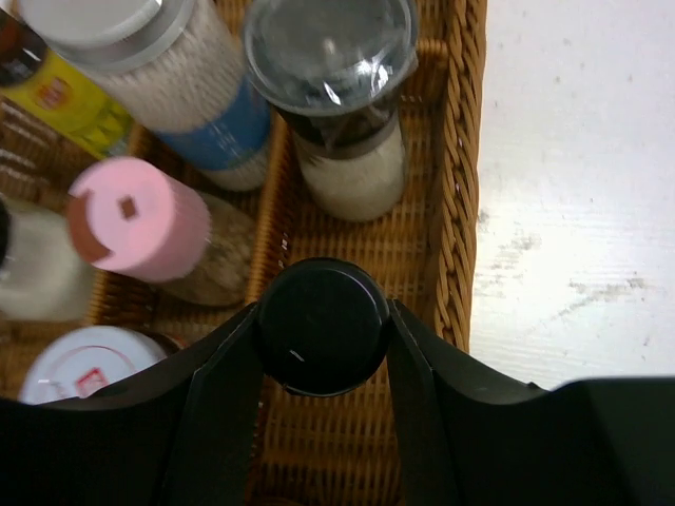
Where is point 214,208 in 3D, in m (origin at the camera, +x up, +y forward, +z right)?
(0.027, 0.229, -0.069)

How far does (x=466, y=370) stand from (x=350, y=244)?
18.2cm

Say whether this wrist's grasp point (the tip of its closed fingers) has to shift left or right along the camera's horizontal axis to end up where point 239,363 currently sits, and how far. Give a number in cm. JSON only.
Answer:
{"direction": "left", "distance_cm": 2.0}

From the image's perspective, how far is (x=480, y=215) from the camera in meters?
0.263

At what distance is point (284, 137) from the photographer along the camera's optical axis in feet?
0.739

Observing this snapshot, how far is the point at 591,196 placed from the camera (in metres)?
0.257

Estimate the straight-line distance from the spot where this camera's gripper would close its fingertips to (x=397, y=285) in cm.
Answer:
11.0

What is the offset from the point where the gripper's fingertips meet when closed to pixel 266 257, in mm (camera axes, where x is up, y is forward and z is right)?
(19, 66, -33)

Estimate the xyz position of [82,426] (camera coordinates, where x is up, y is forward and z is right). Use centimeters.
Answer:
(-1.8, 4.4, -2.8)

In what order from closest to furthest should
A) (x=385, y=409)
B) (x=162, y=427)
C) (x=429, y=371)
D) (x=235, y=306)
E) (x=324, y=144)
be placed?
(x=162, y=427) → (x=429, y=371) → (x=324, y=144) → (x=385, y=409) → (x=235, y=306)

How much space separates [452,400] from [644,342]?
0.241 m

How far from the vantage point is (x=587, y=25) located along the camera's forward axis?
27.9 centimetres

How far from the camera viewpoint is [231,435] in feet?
0.316

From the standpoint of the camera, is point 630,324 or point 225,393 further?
point 630,324

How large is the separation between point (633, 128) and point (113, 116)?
0.319 metres

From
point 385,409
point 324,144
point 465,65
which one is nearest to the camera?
point 324,144

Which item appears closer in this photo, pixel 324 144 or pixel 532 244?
pixel 324 144

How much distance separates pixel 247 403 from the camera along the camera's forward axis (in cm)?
11.1

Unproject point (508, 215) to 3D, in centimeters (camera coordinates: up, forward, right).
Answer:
(2.6, 26.1, 10.7)

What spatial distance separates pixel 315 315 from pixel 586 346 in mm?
199

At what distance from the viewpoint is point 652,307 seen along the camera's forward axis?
9.50 inches

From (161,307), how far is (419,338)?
0.693ft

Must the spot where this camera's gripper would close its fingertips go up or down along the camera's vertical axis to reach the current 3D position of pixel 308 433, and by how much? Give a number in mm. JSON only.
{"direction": "down", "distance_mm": 84}

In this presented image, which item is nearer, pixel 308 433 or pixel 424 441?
pixel 424 441

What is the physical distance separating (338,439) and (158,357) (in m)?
0.120

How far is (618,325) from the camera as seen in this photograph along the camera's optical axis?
241mm

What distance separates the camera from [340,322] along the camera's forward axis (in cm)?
11.7
